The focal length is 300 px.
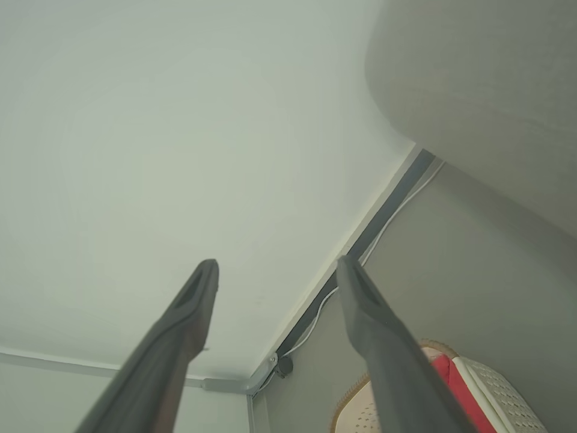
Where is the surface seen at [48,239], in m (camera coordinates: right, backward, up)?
(-0.531, -0.617, -0.048)

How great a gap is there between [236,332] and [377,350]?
0.919 metres

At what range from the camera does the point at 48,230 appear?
1.992 ft

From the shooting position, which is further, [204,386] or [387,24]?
[204,386]

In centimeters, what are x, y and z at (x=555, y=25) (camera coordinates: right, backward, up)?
(15.1, -17.4, 10.8)

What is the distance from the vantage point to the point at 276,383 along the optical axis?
995 millimetres

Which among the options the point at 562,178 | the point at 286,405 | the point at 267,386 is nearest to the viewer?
the point at 562,178

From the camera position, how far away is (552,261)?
44.5 centimetres

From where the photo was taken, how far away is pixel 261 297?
0.851 meters

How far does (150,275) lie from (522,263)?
769 mm

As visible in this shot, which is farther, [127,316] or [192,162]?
[127,316]

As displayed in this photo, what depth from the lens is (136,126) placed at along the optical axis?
0.549 metres

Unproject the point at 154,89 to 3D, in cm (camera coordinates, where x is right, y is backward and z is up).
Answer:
(-23.9, -52.6, 22.5)

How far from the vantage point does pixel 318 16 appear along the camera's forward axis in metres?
0.531

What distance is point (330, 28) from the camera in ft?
1.788

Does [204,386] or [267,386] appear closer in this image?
[204,386]

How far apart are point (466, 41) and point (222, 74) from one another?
1.349 ft

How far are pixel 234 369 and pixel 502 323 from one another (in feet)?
2.756

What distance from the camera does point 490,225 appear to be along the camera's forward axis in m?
0.550

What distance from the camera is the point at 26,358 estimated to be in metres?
0.751

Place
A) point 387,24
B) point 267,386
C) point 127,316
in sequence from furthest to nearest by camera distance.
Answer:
point 267,386, point 127,316, point 387,24

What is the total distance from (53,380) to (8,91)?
0.742 meters

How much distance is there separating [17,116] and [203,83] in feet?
1.086
